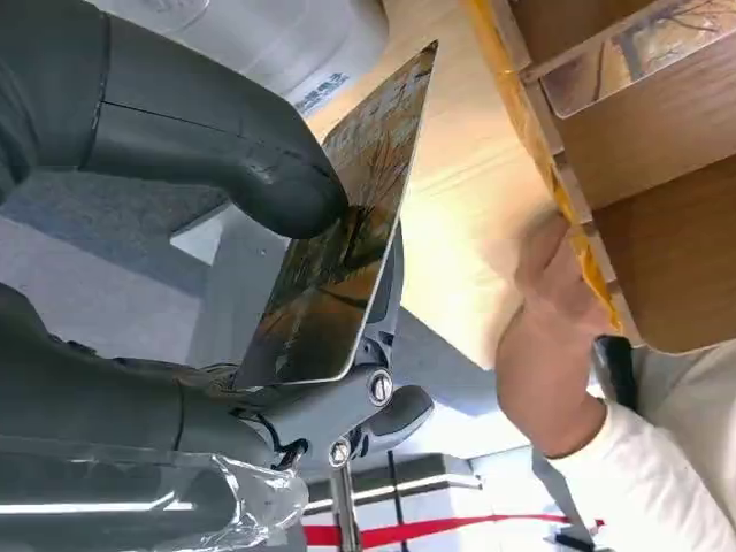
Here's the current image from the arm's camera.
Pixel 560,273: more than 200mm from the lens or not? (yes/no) Yes.
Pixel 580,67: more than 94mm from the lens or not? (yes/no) Yes.
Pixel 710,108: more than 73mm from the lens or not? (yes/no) Yes.
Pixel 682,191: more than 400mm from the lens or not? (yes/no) No.
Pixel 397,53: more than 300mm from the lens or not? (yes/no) No.
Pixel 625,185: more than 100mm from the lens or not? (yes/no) Yes.
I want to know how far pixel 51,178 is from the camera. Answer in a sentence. From the look of it, pixel 51,178 is 1179mm from the camera.
